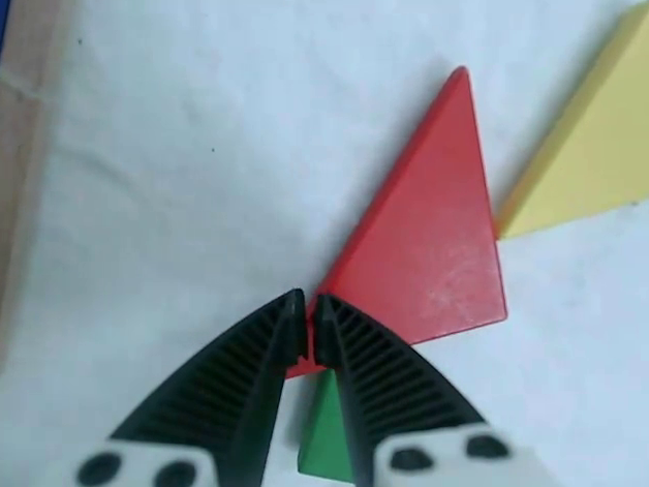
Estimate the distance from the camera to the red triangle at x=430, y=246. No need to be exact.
~124 millimeters.
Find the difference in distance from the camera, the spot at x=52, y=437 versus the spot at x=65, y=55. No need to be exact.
~26 millimeters.
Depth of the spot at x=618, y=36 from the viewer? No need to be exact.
~117 millimeters.
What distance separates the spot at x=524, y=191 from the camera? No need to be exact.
~124 millimeters.
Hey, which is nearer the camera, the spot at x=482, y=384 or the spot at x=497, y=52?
The spot at x=497, y=52.
